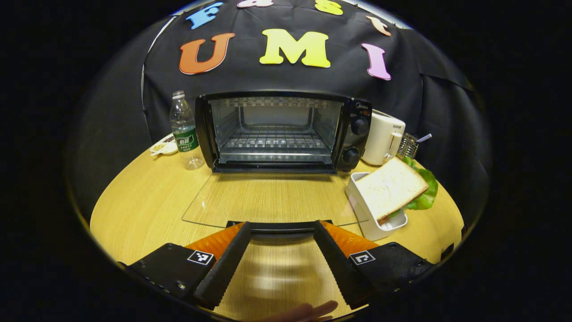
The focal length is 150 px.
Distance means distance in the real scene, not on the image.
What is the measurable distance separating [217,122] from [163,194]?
0.703ft

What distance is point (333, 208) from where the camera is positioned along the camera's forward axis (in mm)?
226

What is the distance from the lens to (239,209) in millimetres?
219

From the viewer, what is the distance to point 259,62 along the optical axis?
476 millimetres

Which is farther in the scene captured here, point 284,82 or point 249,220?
point 284,82

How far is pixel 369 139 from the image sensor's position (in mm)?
317

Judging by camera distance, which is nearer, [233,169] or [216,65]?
[233,169]

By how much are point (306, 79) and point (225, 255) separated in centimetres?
70.1

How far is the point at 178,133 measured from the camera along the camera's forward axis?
0.785 feet

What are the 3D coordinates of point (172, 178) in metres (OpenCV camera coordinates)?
(-0.272, 0.039, 0.267)

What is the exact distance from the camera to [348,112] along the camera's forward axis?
0.707ft

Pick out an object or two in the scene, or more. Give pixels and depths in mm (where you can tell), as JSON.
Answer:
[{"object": "white tray", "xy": [364, 214], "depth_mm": 175}, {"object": "bench", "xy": [142, 197]}, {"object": "handle", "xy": [279, 227], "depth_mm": 152}]

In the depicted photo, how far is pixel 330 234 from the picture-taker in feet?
0.36

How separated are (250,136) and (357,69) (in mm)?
642

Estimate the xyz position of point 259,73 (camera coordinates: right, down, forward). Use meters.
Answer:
(-0.109, -0.458, 0.509)

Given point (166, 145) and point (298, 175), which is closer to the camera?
point (298, 175)

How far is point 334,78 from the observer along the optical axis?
524 millimetres

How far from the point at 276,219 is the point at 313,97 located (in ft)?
0.75
